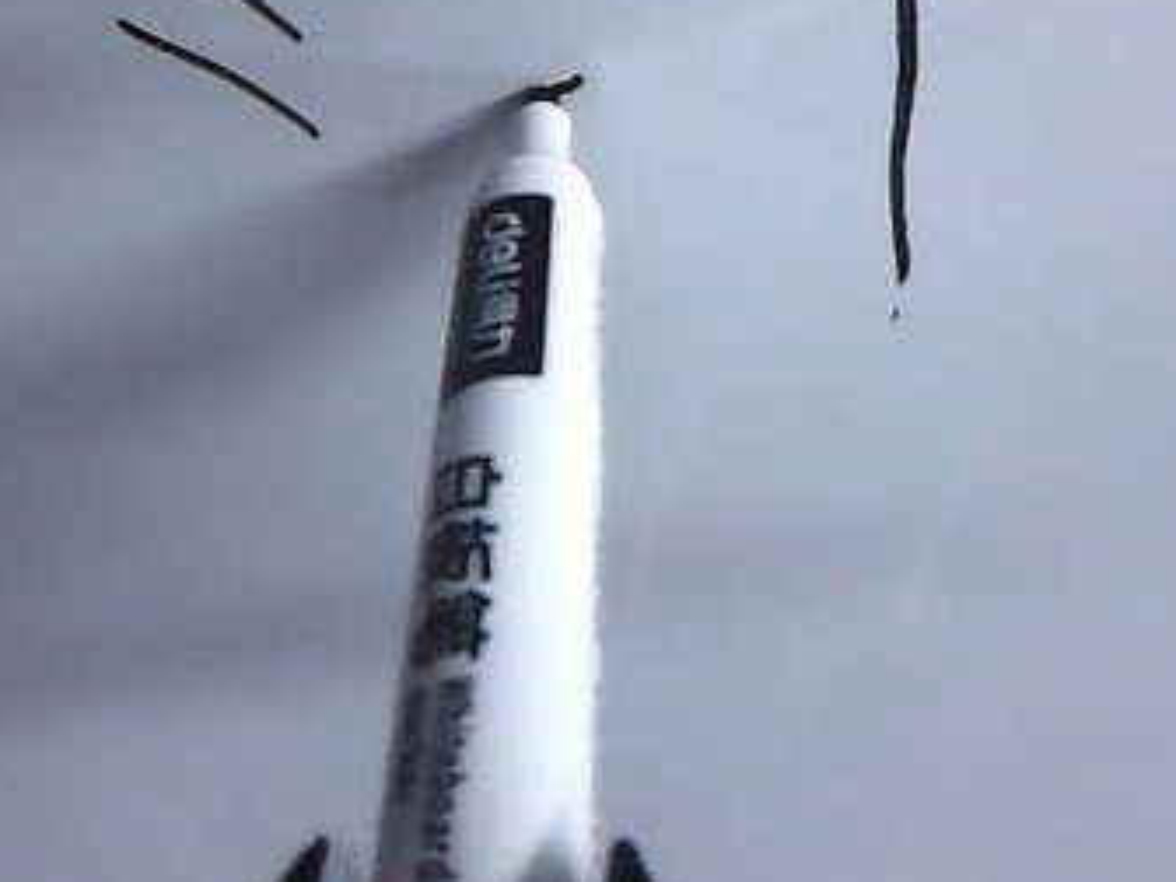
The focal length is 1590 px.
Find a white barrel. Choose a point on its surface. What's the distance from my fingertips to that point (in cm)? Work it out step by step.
Where the fingertips would meet: at (476, 873), depth ≈ 9.6 cm
White barrel: at (484, 869), depth ≈ 10.0 cm
Forward = object depth − fingertip depth = 10.0 − 9.6 = 0.4 cm
Right of the fingertips ≈ 0.0 cm
Down from the fingertips ≈ 0.1 cm
Total distance = √(forward² + right² + down²) = √(0.4² + 0.0² + 0.1²) = 0.4 cm
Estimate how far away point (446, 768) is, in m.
0.106
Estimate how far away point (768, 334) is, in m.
0.194
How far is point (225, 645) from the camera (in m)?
0.264
